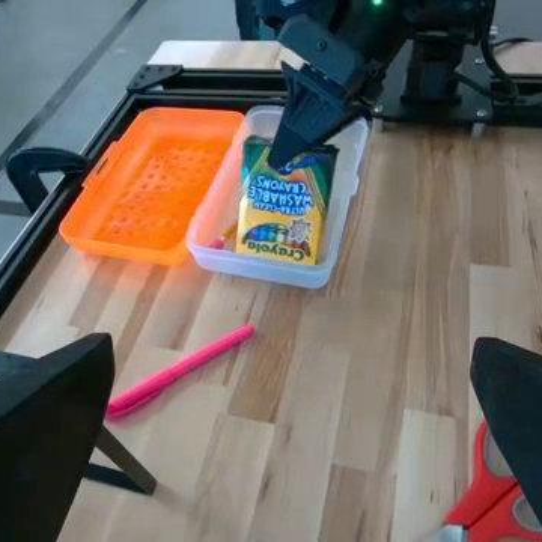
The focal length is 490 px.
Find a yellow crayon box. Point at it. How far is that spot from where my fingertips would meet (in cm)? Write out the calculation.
Where the fingertips would meet: at (304, 361), depth ~ 11.0 cm
Yellow crayon box: at (283, 200), depth ~ 41.8 cm
Ahead = object depth - fingertip depth = 41.8 - 11.0 = 30.8 cm
Right of the fingertips ~ 1.1 cm
Down from the fingertips ~ -8.3 cm
Straight-line distance = sqrt(ahead**2 + right**2 + down**2) = sqrt(30.8**2 + 1.1**2 + (-8.3)**2) = 31.9 cm
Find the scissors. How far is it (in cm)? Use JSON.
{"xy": [491, 514], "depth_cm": 29.2}
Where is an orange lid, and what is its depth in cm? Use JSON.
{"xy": [151, 178], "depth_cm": 55.0}
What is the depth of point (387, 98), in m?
0.559
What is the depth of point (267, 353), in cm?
39.7
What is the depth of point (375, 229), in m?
0.465
